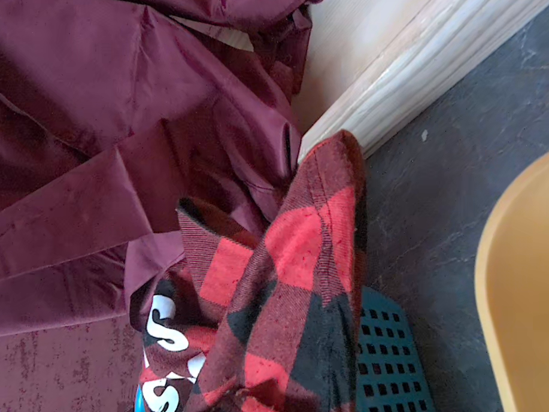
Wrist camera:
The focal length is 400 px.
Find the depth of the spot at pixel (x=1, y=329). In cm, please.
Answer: 31.0 cm.
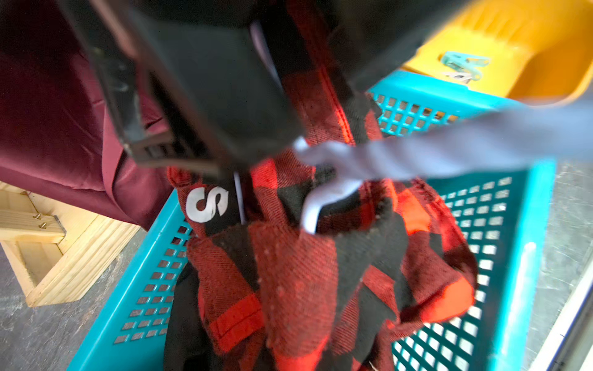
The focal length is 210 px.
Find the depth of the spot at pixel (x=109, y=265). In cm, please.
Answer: 29.8 cm.
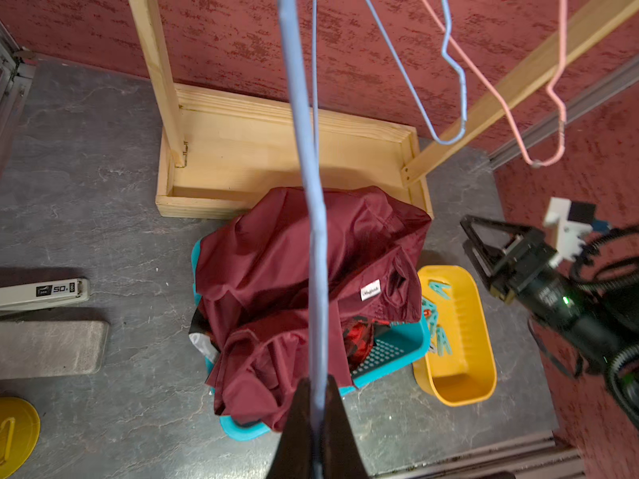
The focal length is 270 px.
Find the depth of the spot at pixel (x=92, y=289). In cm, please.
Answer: 41.6 cm.
